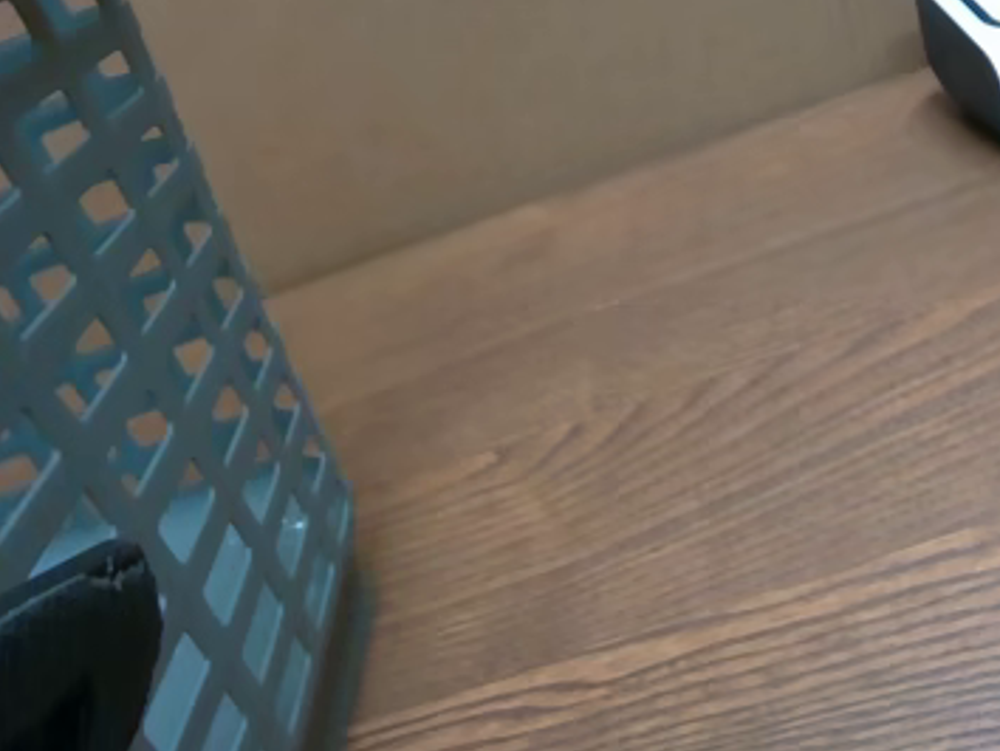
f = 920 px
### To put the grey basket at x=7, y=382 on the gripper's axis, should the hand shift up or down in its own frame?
down

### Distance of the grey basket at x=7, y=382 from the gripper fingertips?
14.4 cm

